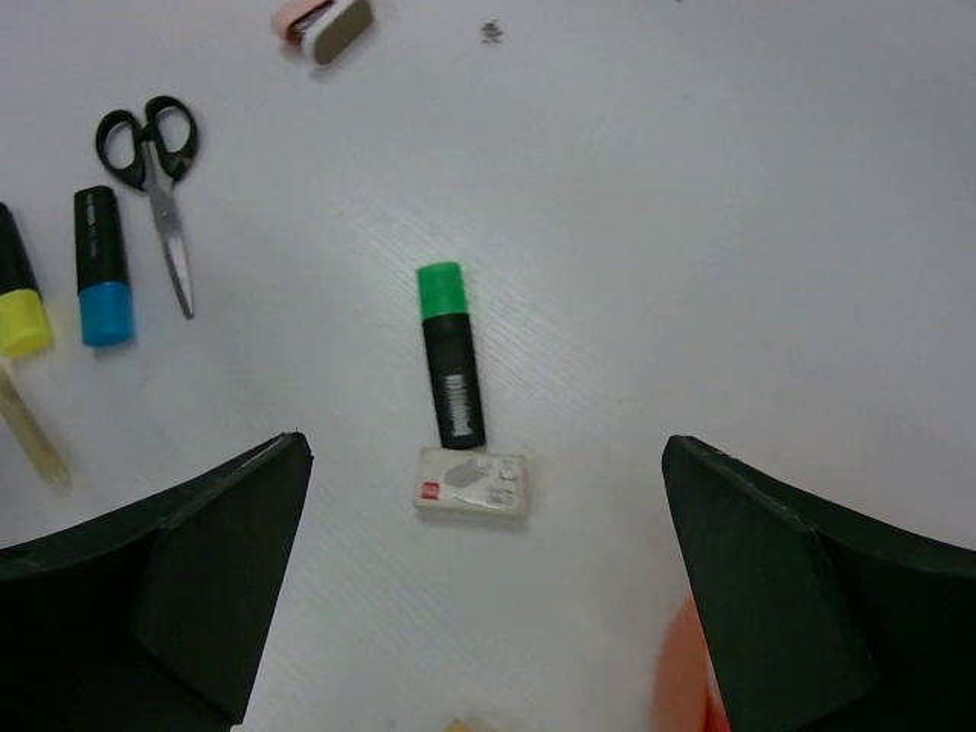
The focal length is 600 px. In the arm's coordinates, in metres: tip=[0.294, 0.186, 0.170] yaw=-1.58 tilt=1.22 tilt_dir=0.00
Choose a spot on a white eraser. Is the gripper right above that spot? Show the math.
White eraser: pixel (462, 481)
Going straight down, the gripper lands at: (496, 519)
Error right in the picture ~ -0.016 m
Error up in the picture ~ 0.019 m
Picture right, in the arm's axes = (cos(yaw), sin(yaw)) = (cos(-1.58), sin(-1.58)) = (-0.009, -1.000)
Picture up, in the arm's axes = (-sin(yaw), cos(yaw)) = (1.000, -0.009)
Move = error right * picture right + error up * picture up = -0.016 * (-0.009, -1.000) + 0.019 * (1.000, -0.009) = (0.019, 0.016) m
Target = tip + move = (0.294, 0.186) + (0.019, 0.016) = (0.313, 0.202) m
Length of the move = sqrt(0.019**2 + 0.016**2) = 0.025 m
Lined up (within 0.02 m)? 0.025 >= 0.02, so no
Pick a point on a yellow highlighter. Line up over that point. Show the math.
Yellow highlighter: pixel (25, 331)
Going straight down, the gripper lands at: (496, 519)
Error right in the picture ~ -0.263 m
Error up in the picture ~ 0.102 m
Picture right, in the arm's axes = (cos(yaw), sin(yaw)) = (cos(-1.58), sin(-1.58)) = (-0.009, -1.000)
Picture up, in the arm's axes = (-sin(yaw), cos(yaw)) = (1.000, -0.009)
Move = error right * picture right + error up * picture up = -0.263 * (-0.009, -1.000) + 0.102 * (1.000, -0.009) = (0.104, 0.262) m
Target = tip + move = (0.294, 0.186) + (0.104, 0.262) = (0.398, 0.448) m
Length of the move = sqrt(0.104**2 + 0.262**2) = 0.282 m
Lined up before moving (within 0.02 m)? 0.282 >= 0.02, so no
